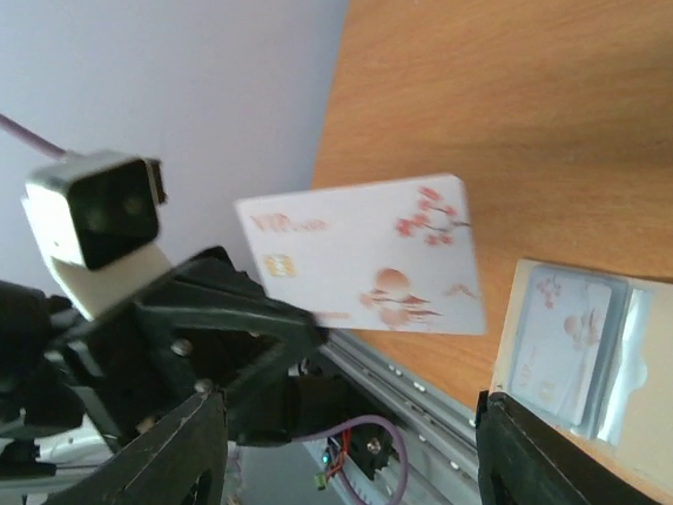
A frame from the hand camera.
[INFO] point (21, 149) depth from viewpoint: 597 mm.
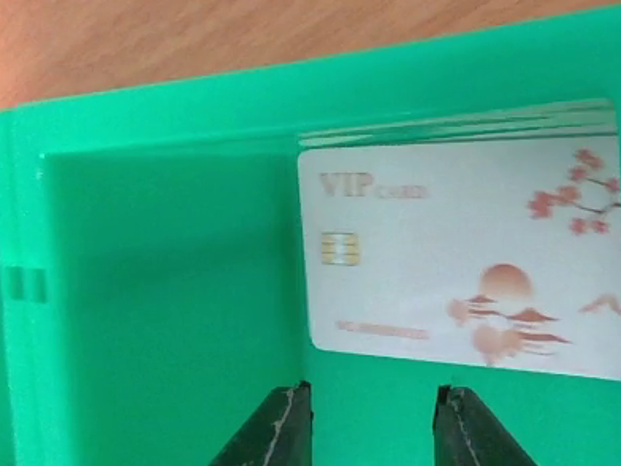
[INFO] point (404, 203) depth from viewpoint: 156 mm.
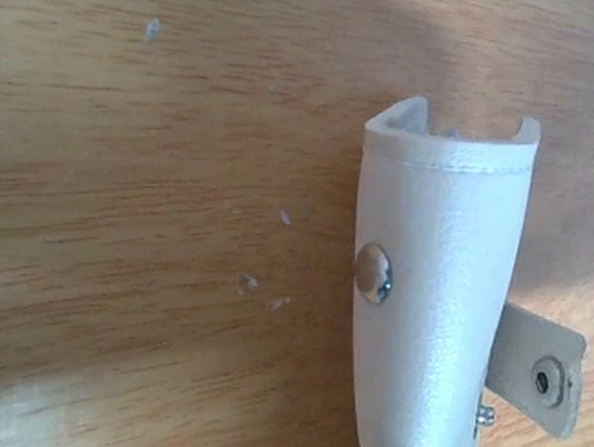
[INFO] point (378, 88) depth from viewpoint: 144 mm.
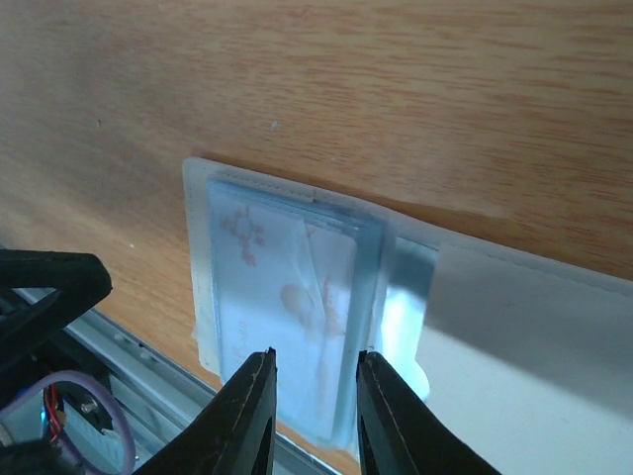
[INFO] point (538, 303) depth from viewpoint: 90 mm.
